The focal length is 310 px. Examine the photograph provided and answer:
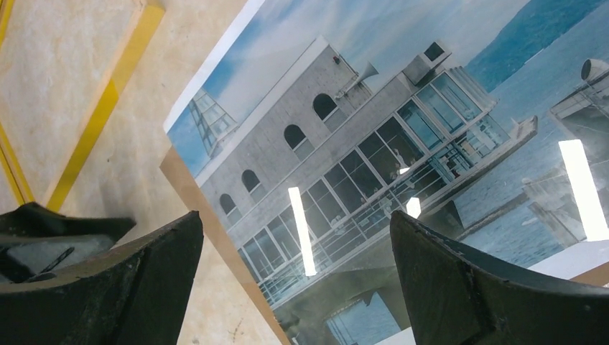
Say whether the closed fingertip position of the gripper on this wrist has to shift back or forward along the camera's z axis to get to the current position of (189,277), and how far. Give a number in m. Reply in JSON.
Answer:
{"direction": "back", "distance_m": 0.021}

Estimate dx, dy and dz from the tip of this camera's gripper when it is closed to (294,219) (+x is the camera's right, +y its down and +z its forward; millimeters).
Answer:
(-5, 17, 111)

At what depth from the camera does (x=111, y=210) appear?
403mm

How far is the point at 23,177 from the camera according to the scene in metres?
0.528

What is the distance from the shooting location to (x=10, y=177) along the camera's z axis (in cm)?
53.4

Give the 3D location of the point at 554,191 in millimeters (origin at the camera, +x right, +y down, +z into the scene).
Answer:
(140, 9, 172)

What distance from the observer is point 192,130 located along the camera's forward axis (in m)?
0.311

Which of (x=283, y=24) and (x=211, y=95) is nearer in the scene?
(x=283, y=24)

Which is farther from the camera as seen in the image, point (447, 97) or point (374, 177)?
point (374, 177)

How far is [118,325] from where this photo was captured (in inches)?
3.12

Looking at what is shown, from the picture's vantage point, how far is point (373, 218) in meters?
0.226

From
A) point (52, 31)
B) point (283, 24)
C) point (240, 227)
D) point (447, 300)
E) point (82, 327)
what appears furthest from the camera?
point (52, 31)

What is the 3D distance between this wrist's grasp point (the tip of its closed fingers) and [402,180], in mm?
98

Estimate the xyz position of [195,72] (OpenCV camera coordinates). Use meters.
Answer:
(-0.109, -0.103, 0.310)

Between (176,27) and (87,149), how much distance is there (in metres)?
0.220

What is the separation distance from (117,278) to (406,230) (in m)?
0.102

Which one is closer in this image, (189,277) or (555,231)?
(189,277)

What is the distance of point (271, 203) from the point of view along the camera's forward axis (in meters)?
0.270

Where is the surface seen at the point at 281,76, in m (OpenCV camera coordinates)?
(-0.020, -0.081, 0.256)

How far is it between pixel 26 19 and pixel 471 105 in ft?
2.101

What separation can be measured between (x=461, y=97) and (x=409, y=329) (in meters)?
0.161

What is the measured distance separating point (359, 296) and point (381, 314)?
0.065 ft

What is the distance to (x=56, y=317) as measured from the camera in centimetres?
5.9

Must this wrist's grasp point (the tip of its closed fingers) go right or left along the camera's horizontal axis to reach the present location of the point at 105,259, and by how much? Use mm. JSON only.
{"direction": "left", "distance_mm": 54}

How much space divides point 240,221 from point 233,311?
0.312ft

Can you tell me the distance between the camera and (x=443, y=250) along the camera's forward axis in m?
0.096

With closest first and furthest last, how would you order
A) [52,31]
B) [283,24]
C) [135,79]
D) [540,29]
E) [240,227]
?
[540,29]
[283,24]
[240,227]
[135,79]
[52,31]
